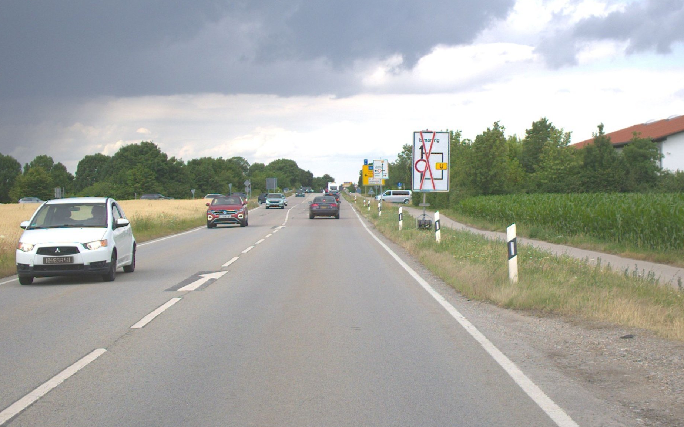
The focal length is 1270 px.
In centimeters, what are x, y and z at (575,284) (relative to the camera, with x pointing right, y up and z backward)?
(308, -93, -1673)

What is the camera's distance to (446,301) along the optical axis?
17.7 metres

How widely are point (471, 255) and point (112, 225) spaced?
6832mm

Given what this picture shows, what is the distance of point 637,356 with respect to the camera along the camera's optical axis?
11344 millimetres

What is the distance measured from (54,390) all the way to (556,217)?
44.8 m

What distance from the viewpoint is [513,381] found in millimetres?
10187

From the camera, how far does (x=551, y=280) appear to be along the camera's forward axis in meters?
17.4

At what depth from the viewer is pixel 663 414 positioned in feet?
28.2

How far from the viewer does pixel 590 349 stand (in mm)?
12329

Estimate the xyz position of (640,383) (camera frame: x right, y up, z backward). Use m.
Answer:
(2.40, -1.36, -10.20)

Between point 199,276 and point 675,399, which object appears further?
point 199,276

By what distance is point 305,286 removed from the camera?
20397 millimetres

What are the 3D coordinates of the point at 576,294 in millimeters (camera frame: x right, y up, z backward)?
(2911, -1000, -15748)

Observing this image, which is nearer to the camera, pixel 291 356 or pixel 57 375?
pixel 57 375

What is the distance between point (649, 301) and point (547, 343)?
298 cm

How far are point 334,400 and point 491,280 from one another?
31.5 ft

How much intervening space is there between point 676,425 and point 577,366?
288cm

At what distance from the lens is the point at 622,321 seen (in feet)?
44.0

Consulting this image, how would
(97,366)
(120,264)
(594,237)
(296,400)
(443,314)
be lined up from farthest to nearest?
(594,237) → (120,264) → (443,314) → (97,366) → (296,400)

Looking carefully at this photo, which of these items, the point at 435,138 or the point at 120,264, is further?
the point at 435,138

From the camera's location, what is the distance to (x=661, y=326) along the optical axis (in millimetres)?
12971

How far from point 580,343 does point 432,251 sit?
1659 centimetres

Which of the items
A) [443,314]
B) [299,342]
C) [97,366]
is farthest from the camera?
[443,314]
